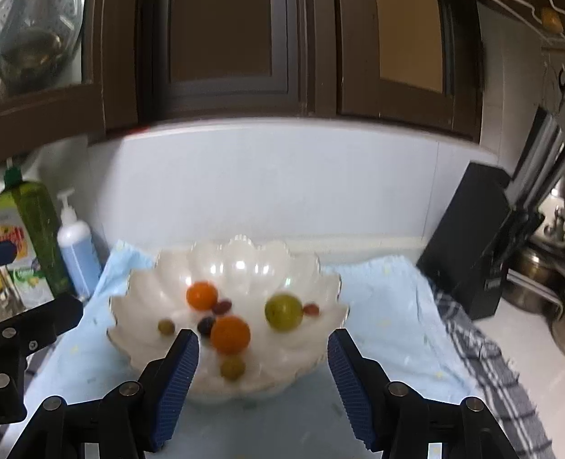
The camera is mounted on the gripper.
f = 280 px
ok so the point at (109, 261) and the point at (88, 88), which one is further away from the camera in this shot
The point at (109, 261)
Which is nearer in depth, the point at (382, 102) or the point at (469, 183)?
The point at (469, 183)
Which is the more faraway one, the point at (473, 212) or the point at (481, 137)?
The point at (481, 137)
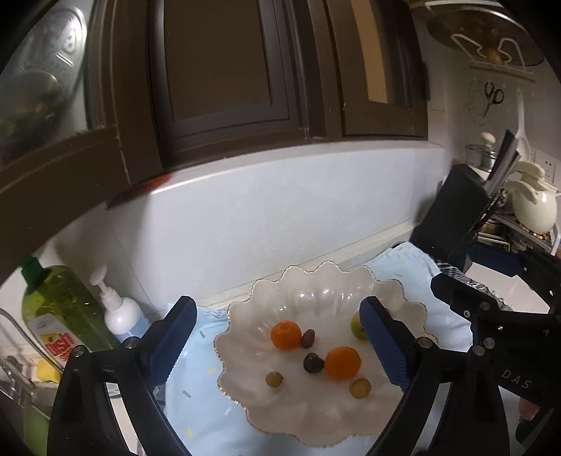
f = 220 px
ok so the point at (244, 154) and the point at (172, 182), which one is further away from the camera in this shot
The point at (244, 154)
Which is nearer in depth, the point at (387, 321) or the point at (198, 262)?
The point at (387, 321)
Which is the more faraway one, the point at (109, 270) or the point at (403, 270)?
The point at (403, 270)
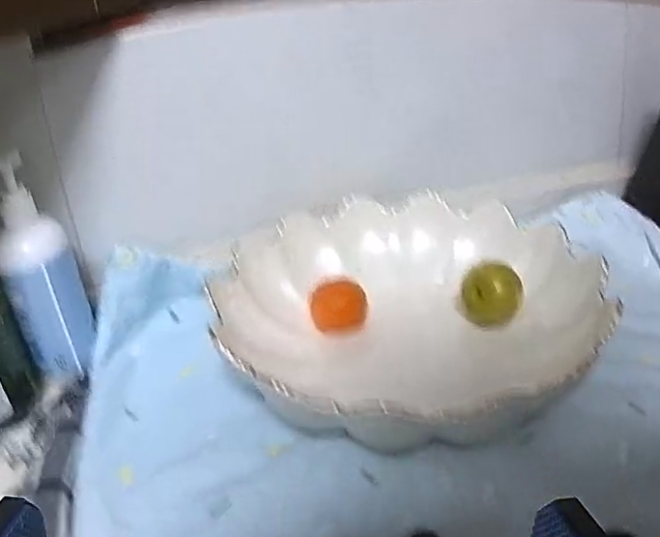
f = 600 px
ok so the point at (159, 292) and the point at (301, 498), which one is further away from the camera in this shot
The point at (159, 292)
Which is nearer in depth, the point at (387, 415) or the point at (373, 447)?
The point at (387, 415)
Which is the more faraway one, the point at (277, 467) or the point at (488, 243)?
The point at (488, 243)
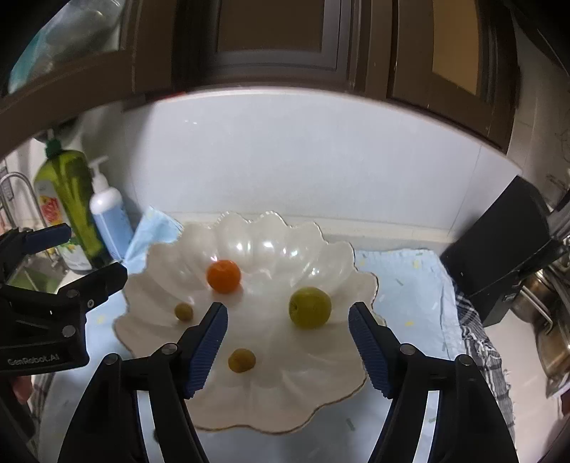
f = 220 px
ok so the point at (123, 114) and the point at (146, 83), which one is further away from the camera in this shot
The point at (123, 114)
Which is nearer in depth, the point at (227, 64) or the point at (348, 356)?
The point at (348, 356)
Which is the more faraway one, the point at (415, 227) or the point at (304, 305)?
The point at (415, 227)
